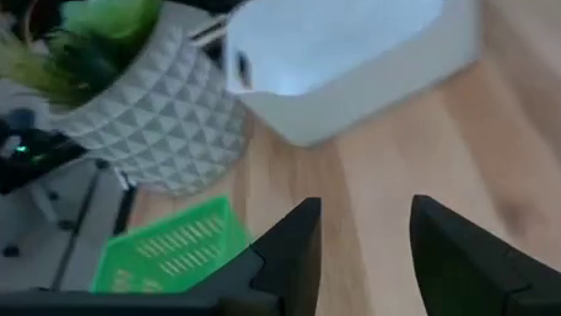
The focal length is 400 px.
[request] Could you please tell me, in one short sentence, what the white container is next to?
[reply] The white container is next to the patterned grey pot with a green plant in it.
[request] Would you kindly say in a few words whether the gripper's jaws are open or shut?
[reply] They are open
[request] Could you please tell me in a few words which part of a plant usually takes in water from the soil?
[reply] The roots
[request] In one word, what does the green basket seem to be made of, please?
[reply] Plastic
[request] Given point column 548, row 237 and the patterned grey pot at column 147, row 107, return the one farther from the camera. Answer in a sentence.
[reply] It would be the patterned grey pot at column 147, row 107.
